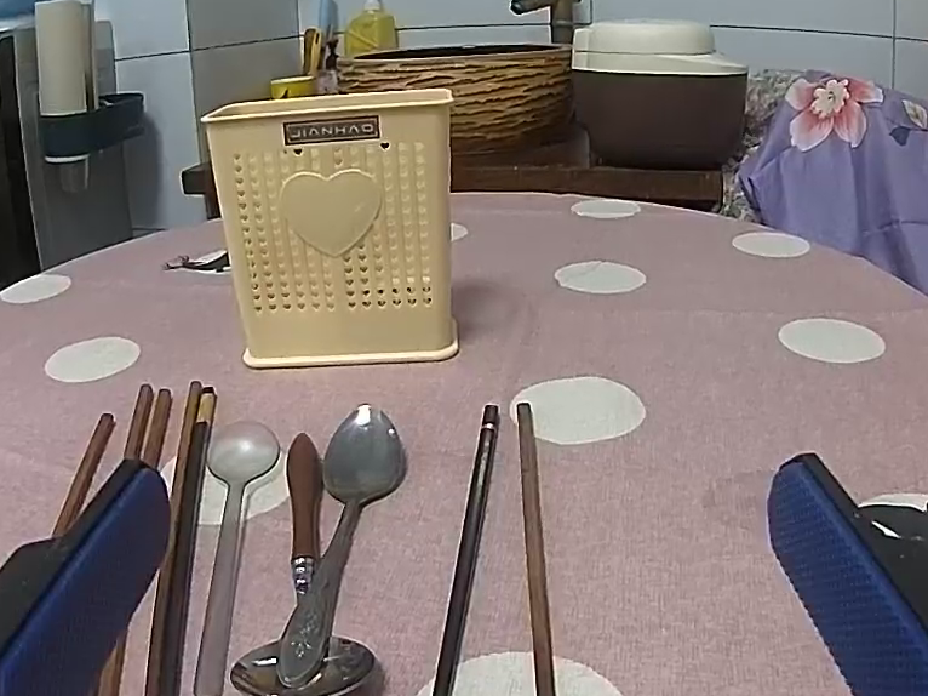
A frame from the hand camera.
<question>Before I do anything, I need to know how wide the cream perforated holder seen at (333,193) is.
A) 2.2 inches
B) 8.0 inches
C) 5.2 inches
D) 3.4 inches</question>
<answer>C</answer>
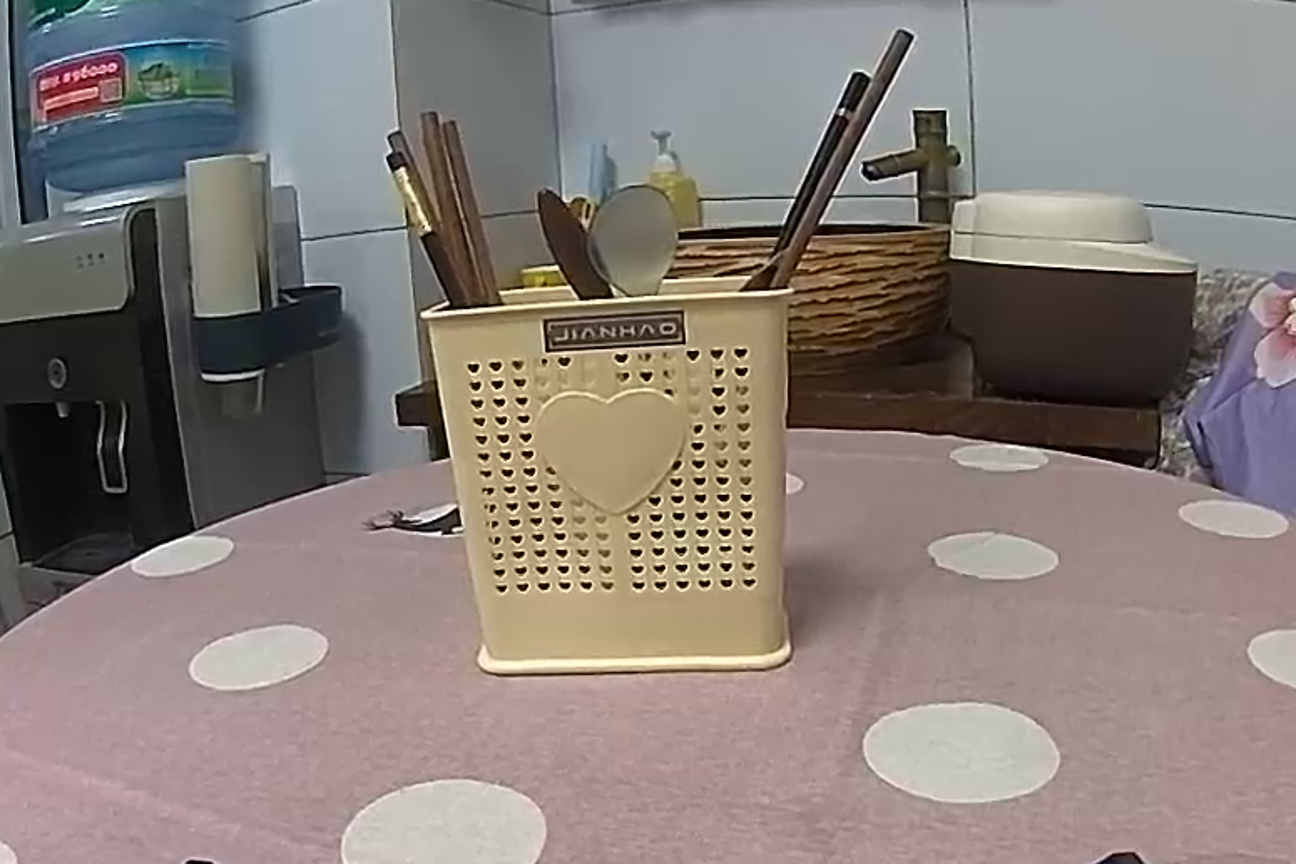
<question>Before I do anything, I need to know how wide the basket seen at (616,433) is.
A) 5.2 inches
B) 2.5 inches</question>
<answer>A</answer>
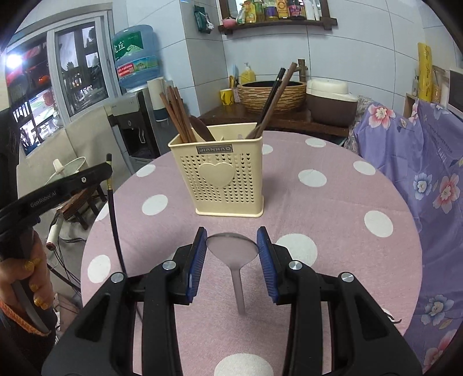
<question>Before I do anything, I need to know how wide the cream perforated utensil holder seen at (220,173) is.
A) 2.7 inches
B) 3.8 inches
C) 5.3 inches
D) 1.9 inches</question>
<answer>C</answer>
